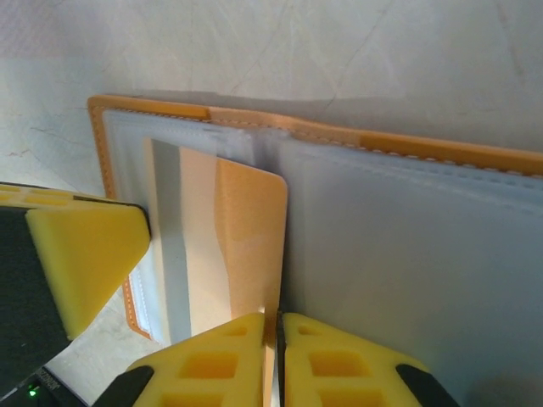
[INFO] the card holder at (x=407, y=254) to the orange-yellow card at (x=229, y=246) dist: 4.6 centimetres
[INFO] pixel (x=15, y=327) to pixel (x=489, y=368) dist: 10.2 centimetres
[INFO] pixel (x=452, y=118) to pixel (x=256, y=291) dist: 6.1 centimetres
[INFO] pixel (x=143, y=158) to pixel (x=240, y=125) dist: 4.0 centimetres
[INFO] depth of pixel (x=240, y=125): 8.3 centimetres
